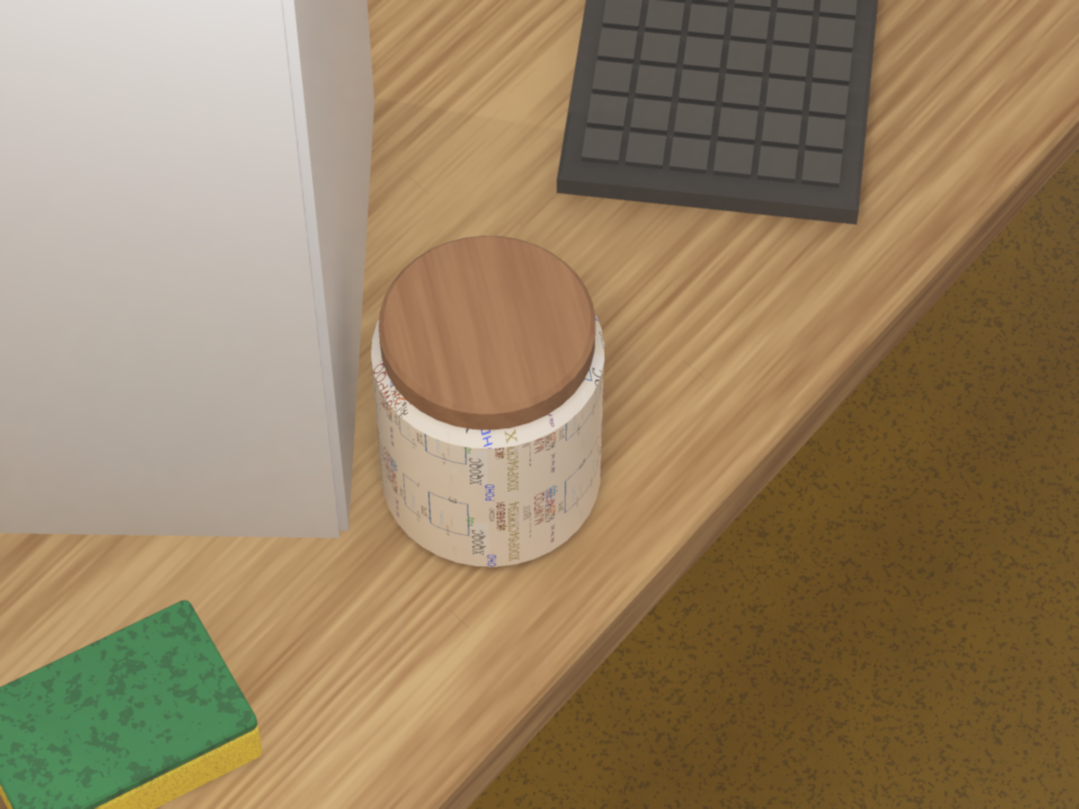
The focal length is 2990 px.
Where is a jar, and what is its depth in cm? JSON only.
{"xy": [488, 400], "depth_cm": 110.3}
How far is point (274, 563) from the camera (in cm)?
119.6
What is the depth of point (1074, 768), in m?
1.833
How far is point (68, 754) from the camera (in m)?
1.117
